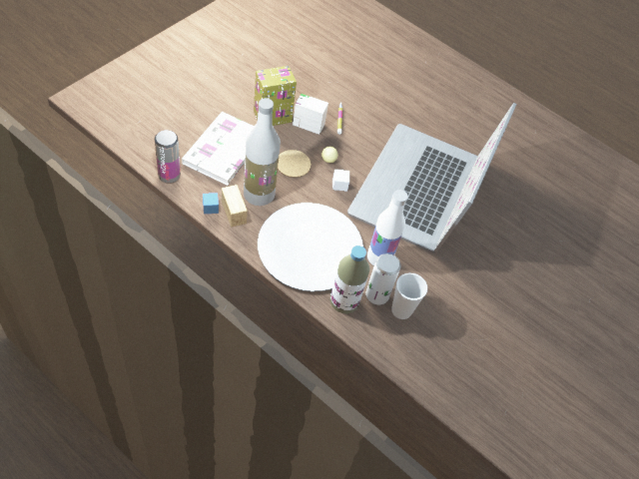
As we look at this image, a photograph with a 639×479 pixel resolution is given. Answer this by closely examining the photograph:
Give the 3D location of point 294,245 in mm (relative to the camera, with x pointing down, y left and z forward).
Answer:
(15, 58, 1684)

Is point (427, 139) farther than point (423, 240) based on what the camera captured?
Yes

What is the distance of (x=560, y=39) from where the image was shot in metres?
3.60

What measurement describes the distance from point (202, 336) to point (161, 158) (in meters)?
0.71

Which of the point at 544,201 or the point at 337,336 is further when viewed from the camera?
the point at 544,201

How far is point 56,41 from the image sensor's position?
10.469ft

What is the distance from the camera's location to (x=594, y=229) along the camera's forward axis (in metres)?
1.82

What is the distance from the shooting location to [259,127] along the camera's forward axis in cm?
156.1

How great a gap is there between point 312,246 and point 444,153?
18.26 inches

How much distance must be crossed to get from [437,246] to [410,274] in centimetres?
16.9

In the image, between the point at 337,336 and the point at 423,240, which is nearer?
the point at 337,336

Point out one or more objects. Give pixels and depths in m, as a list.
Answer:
- bottle (349, 280): 1.493 m
- can (382, 278): 1.533 m

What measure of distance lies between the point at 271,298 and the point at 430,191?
94.8 centimetres

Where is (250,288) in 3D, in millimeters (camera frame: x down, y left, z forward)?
(175, 246, 2595)

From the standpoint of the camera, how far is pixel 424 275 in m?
1.68

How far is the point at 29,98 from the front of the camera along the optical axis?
9.797 feet

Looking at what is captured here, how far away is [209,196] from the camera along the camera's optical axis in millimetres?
1700

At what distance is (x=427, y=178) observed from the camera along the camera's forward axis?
183.7 cm
